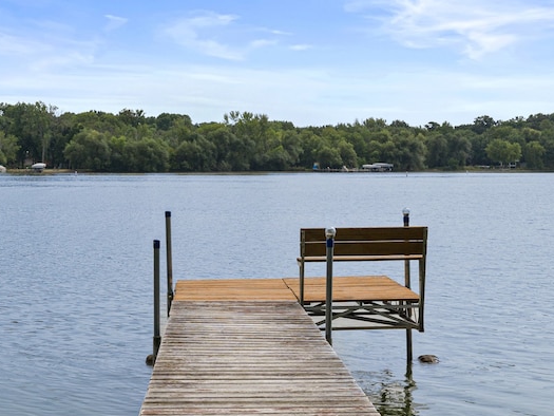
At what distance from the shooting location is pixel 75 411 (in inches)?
425

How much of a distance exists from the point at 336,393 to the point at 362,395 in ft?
0.72

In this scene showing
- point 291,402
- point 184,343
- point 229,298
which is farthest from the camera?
point 229,298

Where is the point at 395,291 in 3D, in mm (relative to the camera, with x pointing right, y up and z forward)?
(1666, -1198, 12534)

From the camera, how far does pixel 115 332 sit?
53.5 feet

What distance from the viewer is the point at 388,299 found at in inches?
475

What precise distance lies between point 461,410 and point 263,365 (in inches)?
151

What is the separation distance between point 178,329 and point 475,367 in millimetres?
5460

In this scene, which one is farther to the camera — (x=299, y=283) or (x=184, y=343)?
(x=299, y=283)

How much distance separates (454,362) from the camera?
1405 centimetres

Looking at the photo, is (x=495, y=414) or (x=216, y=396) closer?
(x=216, y=396)

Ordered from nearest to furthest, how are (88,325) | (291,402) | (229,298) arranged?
(291,402) → (229,298) → (88,325)

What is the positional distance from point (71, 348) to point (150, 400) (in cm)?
807

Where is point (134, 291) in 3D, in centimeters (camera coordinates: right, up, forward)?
(-352, -208, 2154)

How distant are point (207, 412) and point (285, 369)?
1681 mm

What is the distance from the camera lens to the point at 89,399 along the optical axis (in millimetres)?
11358

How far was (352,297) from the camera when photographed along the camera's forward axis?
12145mm

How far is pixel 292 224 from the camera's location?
4799cm

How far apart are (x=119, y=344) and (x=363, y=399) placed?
344 inches

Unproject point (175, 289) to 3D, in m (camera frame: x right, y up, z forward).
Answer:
(-1.54, -1.25, 13.27)

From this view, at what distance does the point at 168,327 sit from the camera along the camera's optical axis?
10.4 metres

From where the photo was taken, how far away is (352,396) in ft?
23.7

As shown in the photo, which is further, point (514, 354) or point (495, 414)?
point (514, 354)
